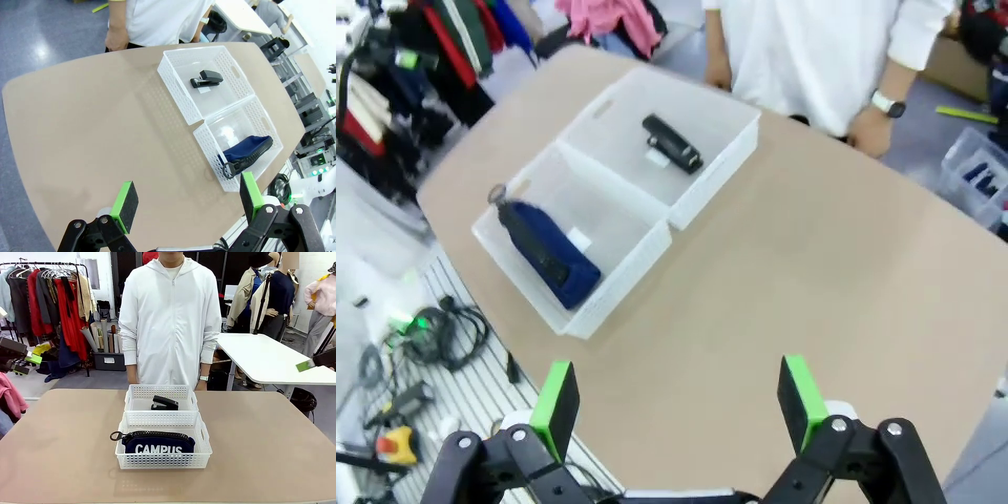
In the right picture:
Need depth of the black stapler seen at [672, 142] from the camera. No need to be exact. Approximately 59 centimeters.
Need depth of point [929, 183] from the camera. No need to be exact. Approximately 143 centimeters.
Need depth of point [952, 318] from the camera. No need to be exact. Approximately 40 centimeters.
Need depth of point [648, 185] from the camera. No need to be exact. Approximately 62 centimeters.
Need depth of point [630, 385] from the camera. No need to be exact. Approximately 49 centimeters.
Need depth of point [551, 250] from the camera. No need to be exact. Approximately 51 centimeters.
